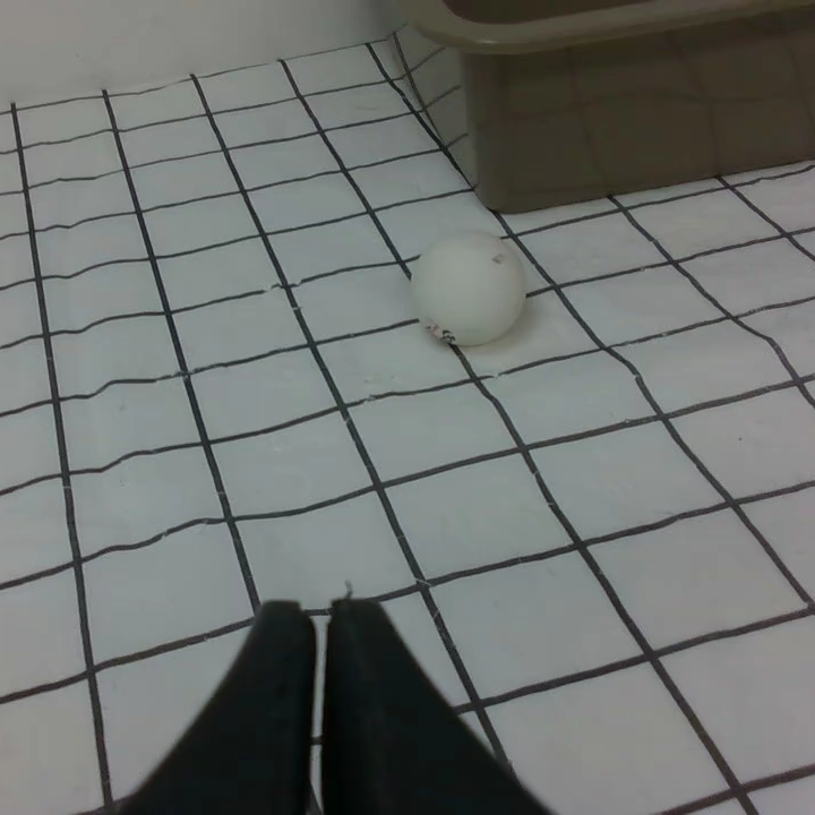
The marked ball has a width of 4.0 cm.
The marked ball lies at roughly 35.6 cm from the camera.
Judging by eye, the box is 40.8 cm from the camera.
